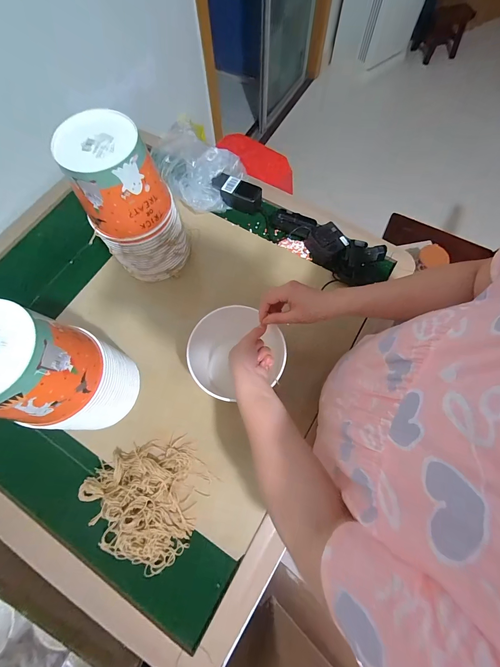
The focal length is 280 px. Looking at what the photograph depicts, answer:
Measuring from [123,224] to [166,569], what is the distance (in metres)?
0.598

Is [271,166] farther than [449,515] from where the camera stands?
Yes

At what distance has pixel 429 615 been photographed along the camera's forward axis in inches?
6.12

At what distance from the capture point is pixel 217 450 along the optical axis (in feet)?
1.782

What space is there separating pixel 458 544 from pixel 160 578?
0.510 meters

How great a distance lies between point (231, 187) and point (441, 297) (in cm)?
54.8

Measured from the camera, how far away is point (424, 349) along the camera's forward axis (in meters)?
0.280

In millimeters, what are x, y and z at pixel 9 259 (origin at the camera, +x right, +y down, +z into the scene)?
(-600, -186, 702)

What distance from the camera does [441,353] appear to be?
0.261 meters

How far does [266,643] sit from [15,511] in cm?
56.8

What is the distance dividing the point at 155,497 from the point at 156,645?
0.688 ft

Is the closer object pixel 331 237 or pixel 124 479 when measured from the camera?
pixel 124 479

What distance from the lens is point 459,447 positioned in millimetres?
196

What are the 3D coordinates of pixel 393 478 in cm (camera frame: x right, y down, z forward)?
(11.2, 11.3, 21.9)

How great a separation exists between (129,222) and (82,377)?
0.896 feet

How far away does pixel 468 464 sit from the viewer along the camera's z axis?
0.184 metres

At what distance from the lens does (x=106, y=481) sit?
51.1 cm

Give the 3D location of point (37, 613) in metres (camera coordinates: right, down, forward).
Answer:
(-0.402, 0.529, 0.531)

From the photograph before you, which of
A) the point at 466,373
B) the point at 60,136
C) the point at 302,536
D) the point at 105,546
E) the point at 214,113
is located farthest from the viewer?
the point at 214,113

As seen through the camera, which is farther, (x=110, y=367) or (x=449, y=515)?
(x=110, y=367)

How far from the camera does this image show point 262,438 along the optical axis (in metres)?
0.339

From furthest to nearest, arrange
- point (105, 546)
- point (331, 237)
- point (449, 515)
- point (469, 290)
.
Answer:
point (331, 237) → point (105, 546) → point (469, 290) → point (449, 515)

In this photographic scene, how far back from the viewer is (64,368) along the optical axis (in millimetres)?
366
